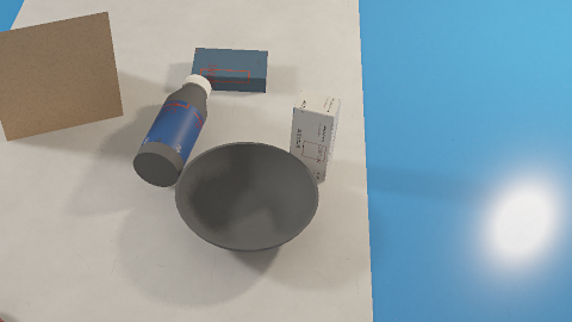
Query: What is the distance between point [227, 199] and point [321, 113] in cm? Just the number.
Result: 12.2
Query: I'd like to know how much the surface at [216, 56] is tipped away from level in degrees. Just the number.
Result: 0
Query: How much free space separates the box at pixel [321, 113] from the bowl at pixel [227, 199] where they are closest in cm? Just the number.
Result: 0.6
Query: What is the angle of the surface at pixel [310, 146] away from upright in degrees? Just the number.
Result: 0
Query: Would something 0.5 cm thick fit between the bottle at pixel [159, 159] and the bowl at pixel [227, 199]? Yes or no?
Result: Yes.
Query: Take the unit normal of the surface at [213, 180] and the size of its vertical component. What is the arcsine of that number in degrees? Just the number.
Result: 51
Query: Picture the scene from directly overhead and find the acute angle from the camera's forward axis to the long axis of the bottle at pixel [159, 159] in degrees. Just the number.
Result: 10
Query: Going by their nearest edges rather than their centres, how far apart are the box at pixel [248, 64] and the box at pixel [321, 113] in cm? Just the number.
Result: 9.8
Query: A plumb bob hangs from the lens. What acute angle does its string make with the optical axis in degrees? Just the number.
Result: 44
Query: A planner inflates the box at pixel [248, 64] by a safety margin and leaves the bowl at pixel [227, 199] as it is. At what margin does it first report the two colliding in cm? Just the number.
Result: 11.3
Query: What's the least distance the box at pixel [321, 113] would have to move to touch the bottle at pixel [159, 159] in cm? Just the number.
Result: 9.5
